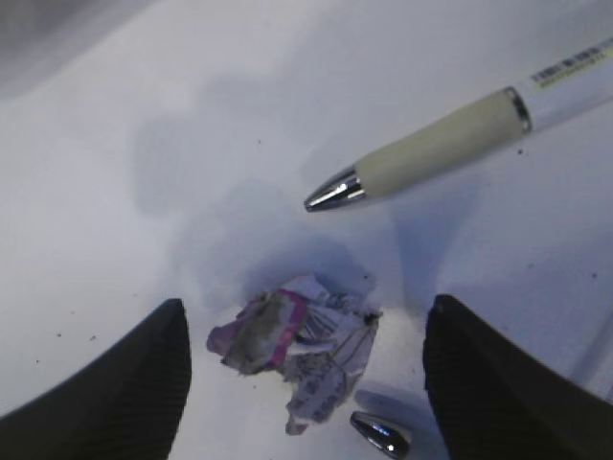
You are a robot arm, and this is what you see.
1. Depth of the crumpled paper scrap at <293, 346> from the viewer (cm)? Leave out the unit.
11.2
2. Give me the depth of point <396, 193>. In cm, please. Leave out the unit.
12.3
3. Less than 30 cm from the camera: is that where point <36, 370> is? Return a boolean.
True
